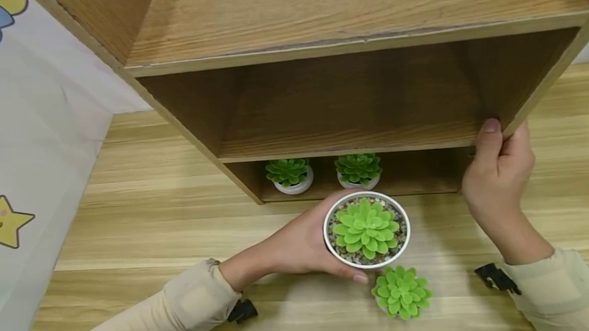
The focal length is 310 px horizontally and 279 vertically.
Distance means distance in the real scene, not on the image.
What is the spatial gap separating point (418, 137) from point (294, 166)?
7.05 inches

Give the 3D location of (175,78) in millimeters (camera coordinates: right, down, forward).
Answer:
(-105, -86, 286)

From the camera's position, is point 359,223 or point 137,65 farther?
point 359,223

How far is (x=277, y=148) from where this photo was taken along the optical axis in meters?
0.352

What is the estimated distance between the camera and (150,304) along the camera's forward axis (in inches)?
13.17

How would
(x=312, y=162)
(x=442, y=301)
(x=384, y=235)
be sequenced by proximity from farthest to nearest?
(x=312, y=162), (x=442, y=301), (x=384, y=235)

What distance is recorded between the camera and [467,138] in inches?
12.13

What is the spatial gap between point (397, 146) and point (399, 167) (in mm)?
156

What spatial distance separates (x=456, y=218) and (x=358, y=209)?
207 millimetres

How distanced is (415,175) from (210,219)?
0.339 metres

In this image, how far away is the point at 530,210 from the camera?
0.405 m

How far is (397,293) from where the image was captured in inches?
13.20

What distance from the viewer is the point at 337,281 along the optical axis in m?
0.419

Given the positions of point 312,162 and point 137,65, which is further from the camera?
point 312,162

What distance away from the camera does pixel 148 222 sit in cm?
53.5

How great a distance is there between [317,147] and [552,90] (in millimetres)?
444

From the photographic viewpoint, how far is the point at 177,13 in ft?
0.824

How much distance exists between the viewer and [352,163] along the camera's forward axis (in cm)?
41.6

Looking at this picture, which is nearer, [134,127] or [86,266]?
[86,266]

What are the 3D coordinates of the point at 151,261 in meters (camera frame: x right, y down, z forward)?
(-0.222, 0.167, 0.496)

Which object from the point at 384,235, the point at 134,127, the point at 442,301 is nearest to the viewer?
the point at 384,235

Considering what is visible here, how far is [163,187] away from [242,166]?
0.222m

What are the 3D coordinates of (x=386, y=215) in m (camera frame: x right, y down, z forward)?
(0.093, 0.057, 0.304)
